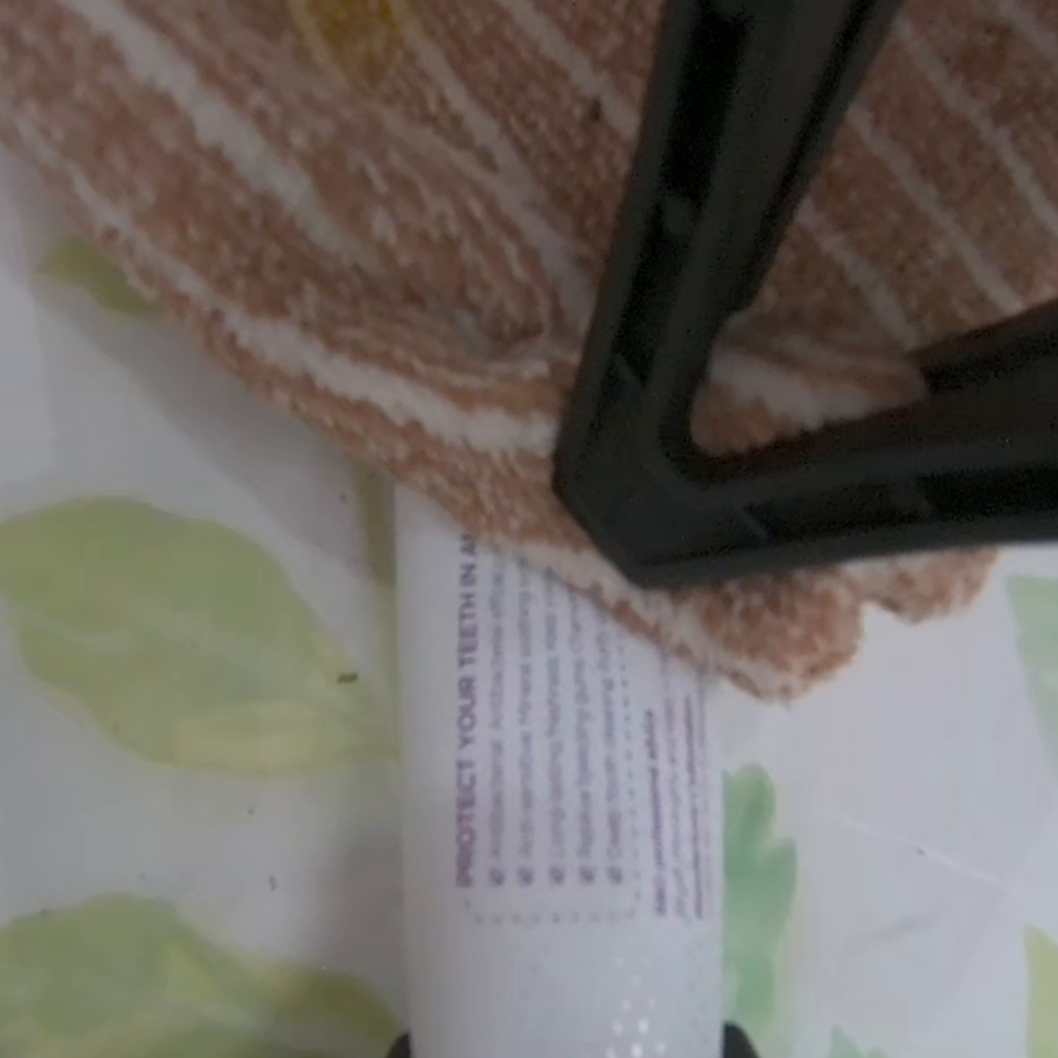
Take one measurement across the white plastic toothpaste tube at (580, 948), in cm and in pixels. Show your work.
Actual size: about 2.9 cm
Endpoints: (408, 952), (720, 945)
Size in the image = sqrt((720 - 408)^2 + (952 - 945)^2) = 312 px
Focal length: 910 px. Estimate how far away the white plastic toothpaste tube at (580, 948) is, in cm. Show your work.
Distance = focal length * actual size / size in the image = 910 * 2.9 / 312 = 8.5 cm
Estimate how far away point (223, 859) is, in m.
0.099
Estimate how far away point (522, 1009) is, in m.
0.078
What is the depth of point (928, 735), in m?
0.118
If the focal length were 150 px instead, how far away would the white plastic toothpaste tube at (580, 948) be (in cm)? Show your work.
Distance = focal length * actual size / size in the image = 150 * 2.9 / 312 = 1.4 cm
